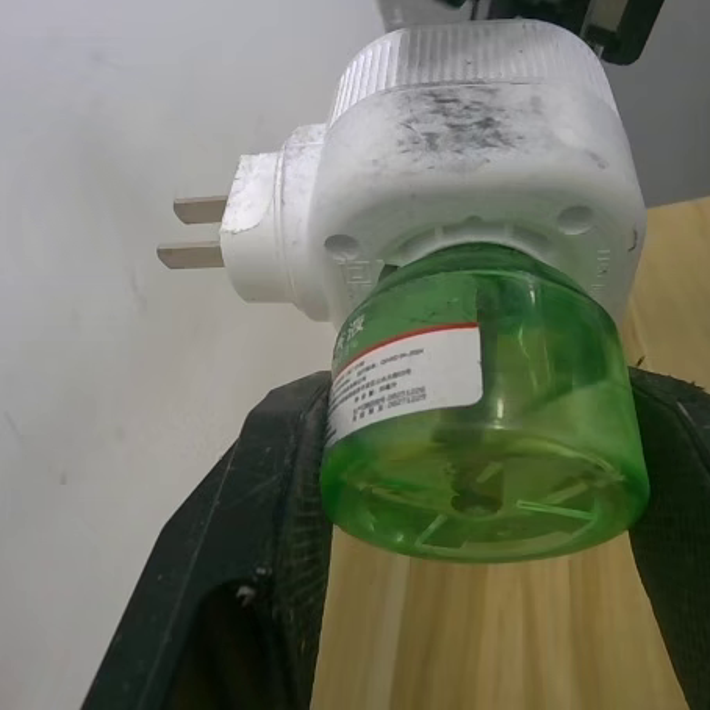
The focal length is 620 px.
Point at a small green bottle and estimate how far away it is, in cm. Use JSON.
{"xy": [482, 443], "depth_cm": 6.7}
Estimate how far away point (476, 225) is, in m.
0.086
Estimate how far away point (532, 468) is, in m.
0.070
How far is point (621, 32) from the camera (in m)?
0.139
